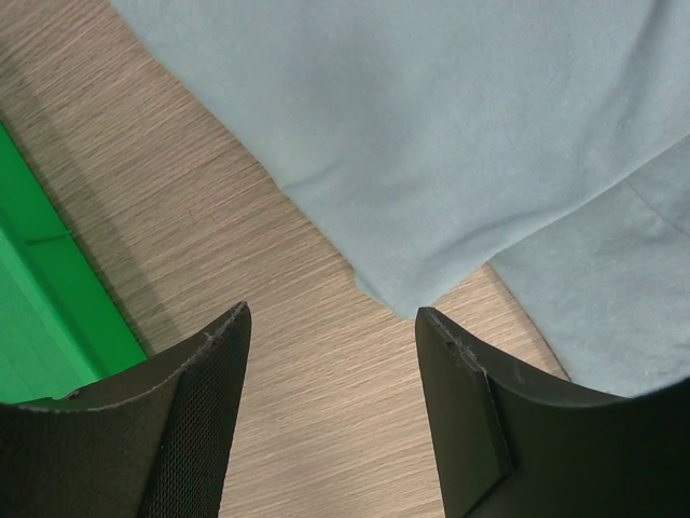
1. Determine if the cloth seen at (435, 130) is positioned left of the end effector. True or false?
false
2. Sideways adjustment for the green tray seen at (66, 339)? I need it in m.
0.159 metres left
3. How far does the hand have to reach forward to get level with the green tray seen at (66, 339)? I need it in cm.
~4.1 centimetres
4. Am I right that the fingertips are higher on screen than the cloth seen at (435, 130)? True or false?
false
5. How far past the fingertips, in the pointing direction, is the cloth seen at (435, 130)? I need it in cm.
~13.9 centimetres
